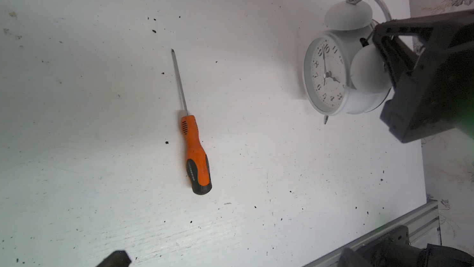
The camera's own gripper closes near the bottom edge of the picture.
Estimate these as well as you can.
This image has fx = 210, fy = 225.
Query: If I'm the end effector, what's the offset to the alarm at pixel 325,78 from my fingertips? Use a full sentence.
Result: I can touch the alarm at pixel 325,78 with my fingertips by moving 4.9 inches to the right, 0.9 inches up and 9.0 inches forward.
